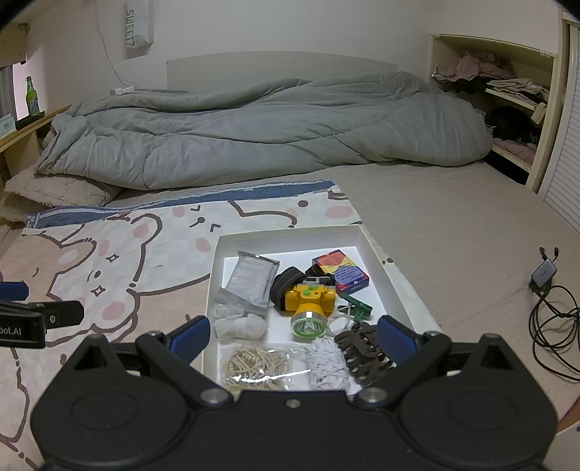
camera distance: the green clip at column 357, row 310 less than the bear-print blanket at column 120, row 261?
Yes
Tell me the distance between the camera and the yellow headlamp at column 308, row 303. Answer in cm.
Around 36.8 centimetres
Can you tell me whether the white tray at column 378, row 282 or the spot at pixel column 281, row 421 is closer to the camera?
The spot at pixel column 281, row 421
